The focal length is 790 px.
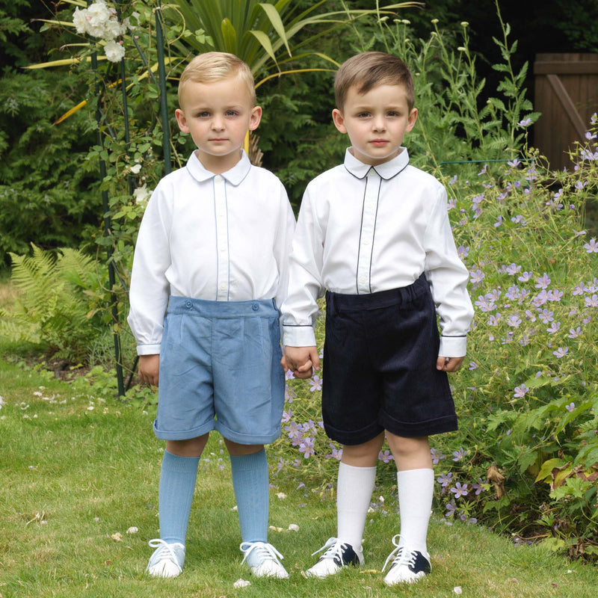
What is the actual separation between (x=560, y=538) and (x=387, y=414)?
79 centimetres

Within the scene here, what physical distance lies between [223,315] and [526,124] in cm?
199

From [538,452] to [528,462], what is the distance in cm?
9

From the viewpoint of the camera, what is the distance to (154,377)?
2410mm

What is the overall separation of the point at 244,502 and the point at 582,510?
107cm

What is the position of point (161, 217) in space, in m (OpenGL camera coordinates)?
(-0.41, 0.24, -2.36)

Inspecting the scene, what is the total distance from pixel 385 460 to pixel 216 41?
11.4 ft

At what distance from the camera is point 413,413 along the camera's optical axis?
7.47ft

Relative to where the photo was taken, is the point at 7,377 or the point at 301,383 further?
the point at 7,377

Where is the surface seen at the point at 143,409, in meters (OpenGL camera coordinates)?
(-0.86, -0.61, -4.36)

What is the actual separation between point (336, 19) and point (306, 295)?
675 centimetres

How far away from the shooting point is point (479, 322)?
2951mm

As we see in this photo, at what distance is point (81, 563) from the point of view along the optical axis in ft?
8.18

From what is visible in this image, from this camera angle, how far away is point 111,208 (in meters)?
4.26

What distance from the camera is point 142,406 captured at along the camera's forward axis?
4.36 meters

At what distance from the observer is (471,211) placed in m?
4.02

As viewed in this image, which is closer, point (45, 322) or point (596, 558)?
point (596, 558)

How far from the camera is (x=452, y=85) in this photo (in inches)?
185

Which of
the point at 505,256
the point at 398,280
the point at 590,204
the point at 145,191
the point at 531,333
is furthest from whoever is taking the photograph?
the point at 590,204

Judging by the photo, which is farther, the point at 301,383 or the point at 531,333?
the point at 301,383

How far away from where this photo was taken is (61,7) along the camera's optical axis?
8656 millimetres

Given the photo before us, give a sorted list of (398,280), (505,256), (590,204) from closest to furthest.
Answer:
(398,280) → (505,256) → (590,204)

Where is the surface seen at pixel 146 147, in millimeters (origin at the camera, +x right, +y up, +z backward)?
(-771, 767, -4000)
